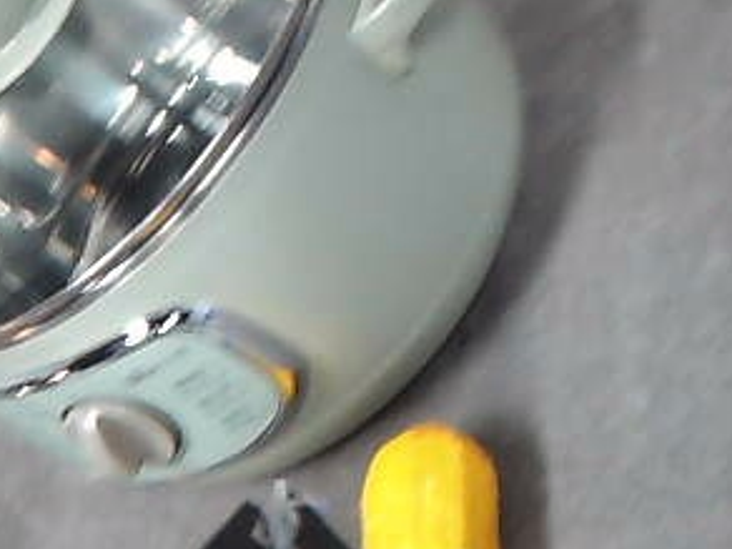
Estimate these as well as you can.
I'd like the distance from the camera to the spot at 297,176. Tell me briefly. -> Roughly 34.3 cm.
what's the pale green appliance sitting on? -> a grey surface
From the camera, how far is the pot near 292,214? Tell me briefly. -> Roughly 34.7 cm from the viewpoint.
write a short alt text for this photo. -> a pale green electric pot with a control knob, seen from above on a grey surface with a yellow object nearby.
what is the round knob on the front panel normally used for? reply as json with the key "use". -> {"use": "turning to change the appliance's setting"}
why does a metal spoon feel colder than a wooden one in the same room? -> metal conducts heat away from your hand faster than wood does.
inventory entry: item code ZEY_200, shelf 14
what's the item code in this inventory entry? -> ZEY_200
